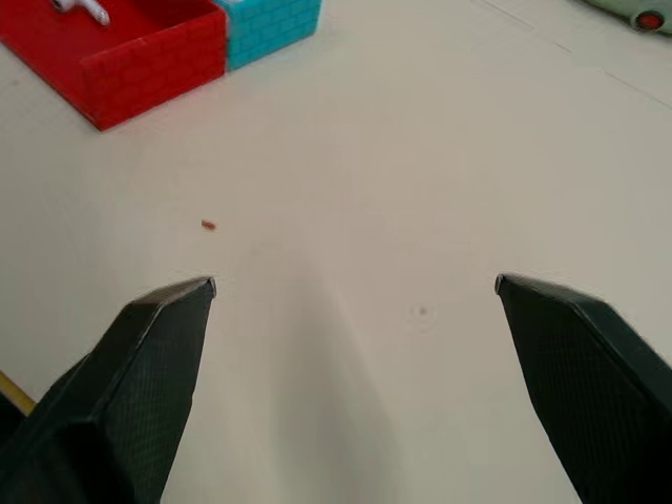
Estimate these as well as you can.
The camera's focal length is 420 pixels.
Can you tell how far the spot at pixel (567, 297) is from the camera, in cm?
8 centimeters
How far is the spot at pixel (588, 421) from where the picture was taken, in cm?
7 centimeters
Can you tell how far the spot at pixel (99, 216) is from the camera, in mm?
172 millimeters
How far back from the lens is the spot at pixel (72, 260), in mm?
158 millimeters
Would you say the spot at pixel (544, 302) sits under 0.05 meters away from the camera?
no
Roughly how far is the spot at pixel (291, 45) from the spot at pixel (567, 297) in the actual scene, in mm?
245 millimeters
